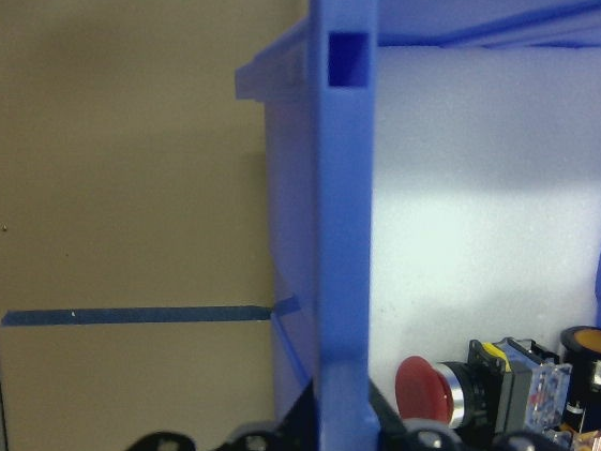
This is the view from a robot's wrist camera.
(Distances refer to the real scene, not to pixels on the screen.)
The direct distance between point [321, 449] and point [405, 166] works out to 18.2 centimeters.
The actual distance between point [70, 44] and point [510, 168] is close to 25.8 centimeters.
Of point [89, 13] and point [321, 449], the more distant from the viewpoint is point [89, 13].
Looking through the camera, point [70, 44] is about 28.0 centimeters away.
